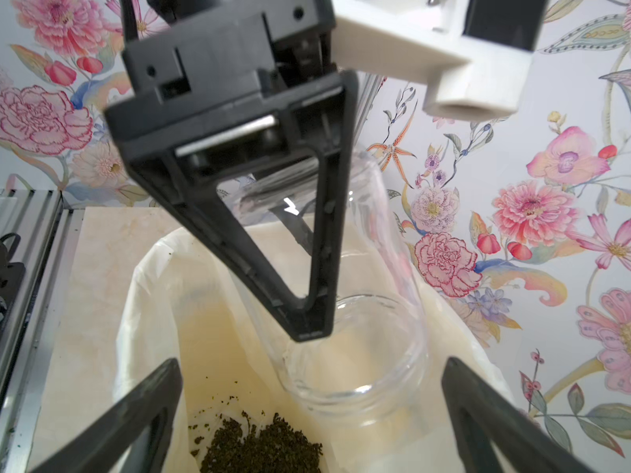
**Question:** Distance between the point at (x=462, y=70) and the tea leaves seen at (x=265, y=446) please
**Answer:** Estimated: 17.2 in.

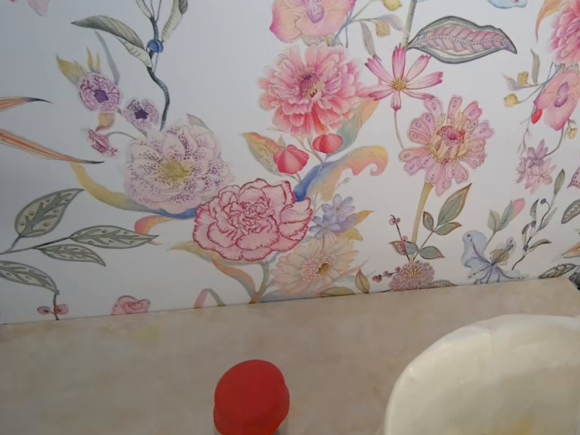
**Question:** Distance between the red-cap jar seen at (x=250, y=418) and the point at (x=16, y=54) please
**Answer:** Estimated: 15.3 in.

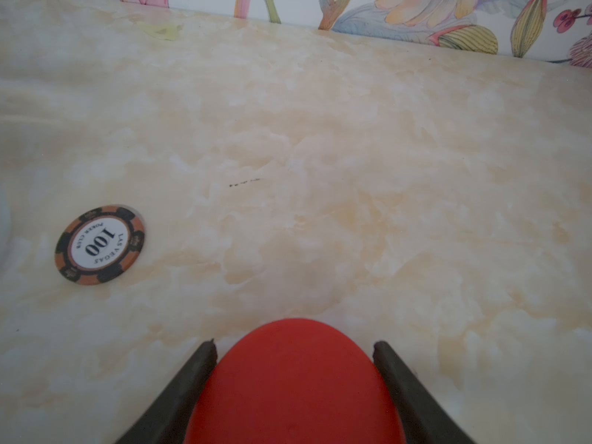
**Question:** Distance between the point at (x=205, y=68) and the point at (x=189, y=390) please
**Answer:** Estimated: 8.1 in.

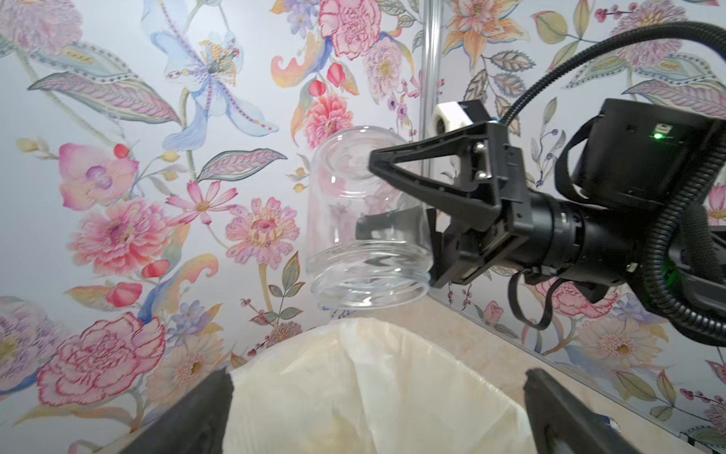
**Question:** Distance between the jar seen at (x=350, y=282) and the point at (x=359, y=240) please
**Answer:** Estimated: 1.0 in.

